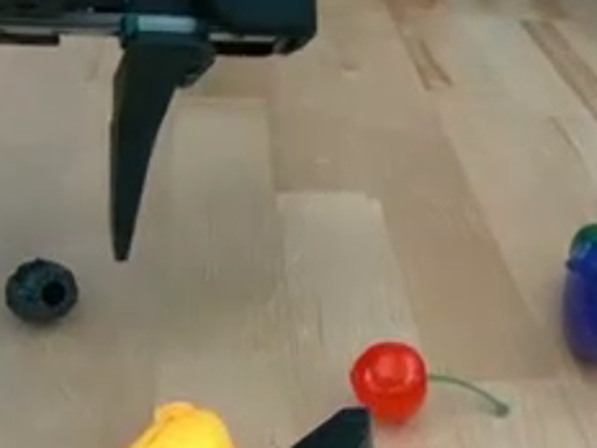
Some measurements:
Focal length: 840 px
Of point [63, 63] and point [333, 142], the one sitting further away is point [63, 63].
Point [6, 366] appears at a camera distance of 290 mm.
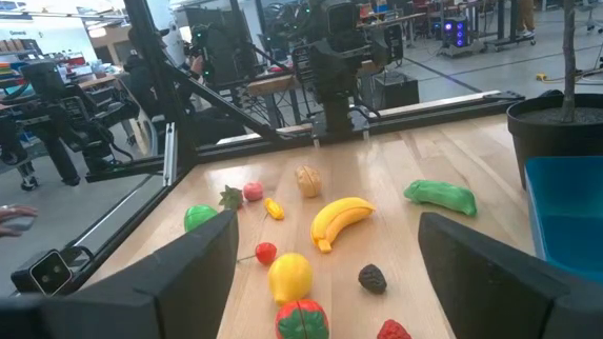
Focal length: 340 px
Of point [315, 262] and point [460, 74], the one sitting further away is point [460, 74].
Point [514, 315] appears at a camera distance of 68 mm.
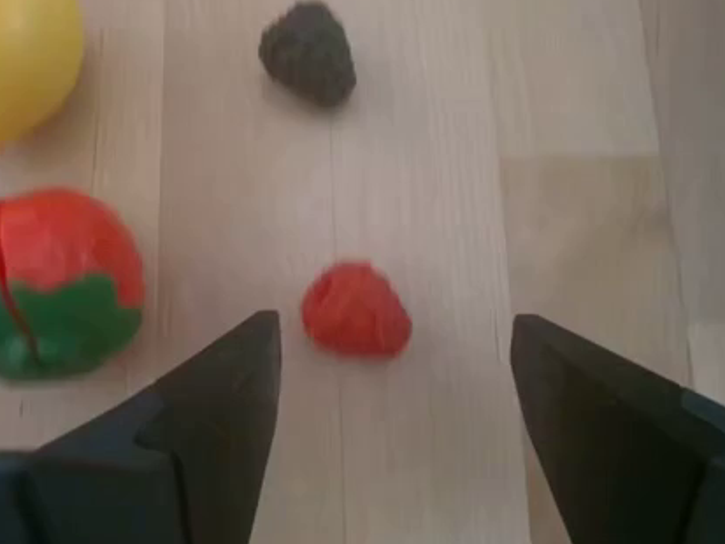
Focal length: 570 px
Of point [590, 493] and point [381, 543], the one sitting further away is point [381, 543].
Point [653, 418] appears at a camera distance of 69 mm.
